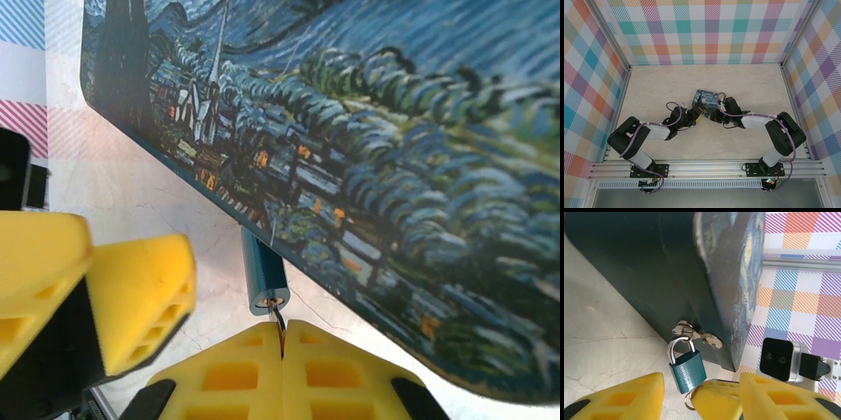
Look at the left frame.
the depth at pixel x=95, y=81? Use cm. 13.0 cm
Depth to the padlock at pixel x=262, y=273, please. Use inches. 3.7 in
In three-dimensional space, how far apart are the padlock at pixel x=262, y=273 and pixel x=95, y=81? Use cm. 10.0 cm
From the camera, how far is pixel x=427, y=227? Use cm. 4.5 cm
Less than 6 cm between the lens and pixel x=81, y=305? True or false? False
